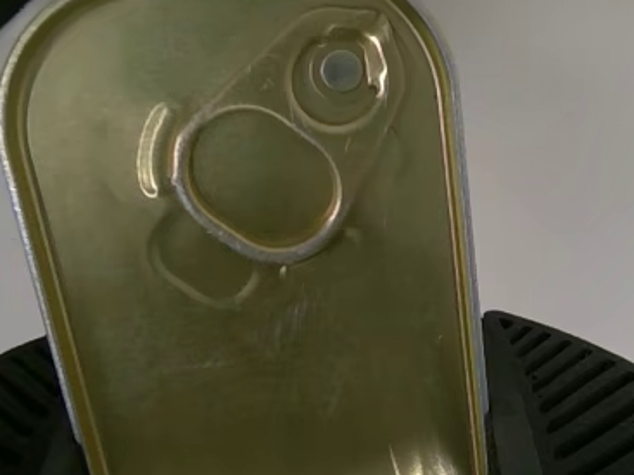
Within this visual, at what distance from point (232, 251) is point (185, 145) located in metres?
0.014

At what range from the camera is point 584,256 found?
24.1cm

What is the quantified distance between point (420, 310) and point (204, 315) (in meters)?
0.027

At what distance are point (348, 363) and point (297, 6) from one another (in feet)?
0.146

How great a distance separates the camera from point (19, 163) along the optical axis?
0.083 meters

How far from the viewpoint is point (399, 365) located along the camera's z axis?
8.7 cm

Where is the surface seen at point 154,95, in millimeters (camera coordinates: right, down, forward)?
(-19, -17, 84)

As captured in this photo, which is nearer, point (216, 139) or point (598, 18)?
point (216, 139)

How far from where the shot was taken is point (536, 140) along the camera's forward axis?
0.239 meters

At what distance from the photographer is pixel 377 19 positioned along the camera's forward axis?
0.276 ft

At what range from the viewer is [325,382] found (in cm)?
8.7

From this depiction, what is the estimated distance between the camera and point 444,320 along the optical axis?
87 millimetres

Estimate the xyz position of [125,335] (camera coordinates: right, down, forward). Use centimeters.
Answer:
(-2.4, 1.2, 8.5)

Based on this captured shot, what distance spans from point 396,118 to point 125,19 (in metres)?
0.034

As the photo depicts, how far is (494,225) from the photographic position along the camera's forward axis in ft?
0.785

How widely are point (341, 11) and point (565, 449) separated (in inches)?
2.37

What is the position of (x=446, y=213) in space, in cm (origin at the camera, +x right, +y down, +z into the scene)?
(1.7, -0.3, 8.6)

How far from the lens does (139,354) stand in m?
0.086

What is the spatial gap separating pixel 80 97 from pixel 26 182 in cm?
1.2
